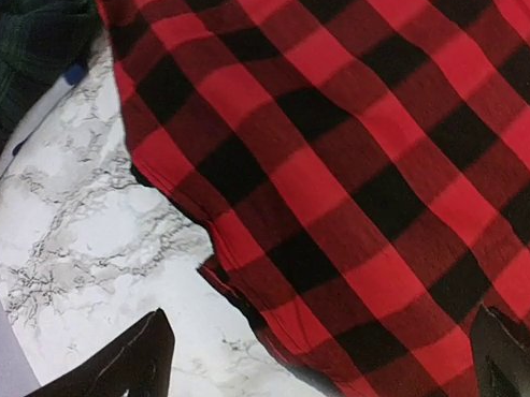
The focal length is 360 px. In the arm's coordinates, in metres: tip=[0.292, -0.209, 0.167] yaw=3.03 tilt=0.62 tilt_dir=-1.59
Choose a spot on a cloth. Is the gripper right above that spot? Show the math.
Cloth: pixel (387, 84)
Spot straight below the gripper: (337, 267)
Offset right in the image ≈ 0.040 m
Offset up in the image ≈ 0.128 m
Image right, in the arm's axes = (cos(yaw), sin(yaw)) = (cos(3.03), sin(3.03)) = (-0.994, 0.111)
Image up, in the arm's axes = (-sin(yaw), cos(yaw)) = (-0.111, -0.994)
Move = offset right * image right + offset up * image up = 0.040 * (-0.994, 0.111) + 0.128 * (-0.111, -0.994) = (-0.054, -0.123) m
Goal = tip + move = (0.292, -0.209) + (-0.054, -0.123) = (0.238, -0.332) m
Length of the move = sqrt((-0.054)^2 + (-0.123)^2) = 0.134 m
Lined up (within 0.02 m)? 0.134 >= 0.02, so no
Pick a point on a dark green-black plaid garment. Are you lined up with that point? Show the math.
Dark green-black plaid garment: pixel (28, 33)
Spot straight below the gripper: (337, 267)
Offset right in the image ≈ -0.258 m
Offset up in the image ≈ 0.179 m
Image right, in the arm's axes = (cos(yaw), sin(yaw)) = (cos(3.03), sin(3.03)) = (-0.994, 0.111)
Image up, in the arm's axes = (-sin(yaw), cos(yaw)) = (-0.111, -0.994)
Move = offset right * image right + offset up * image up = -0.258 * (-0.994, 0.111) + 0.179 * (-0.111, -0.994) = (0.237, -0.207) m
Goal = tip + move = (0.292, -0.209) + (0.237, -0.207) = (0.529, -0.416) m
Length of the move = sqrt(0.237^2 + (-0.207)^2) = 0.315 m
Lined up (within 0.02 m)? 0.315 >= 0.02, so no
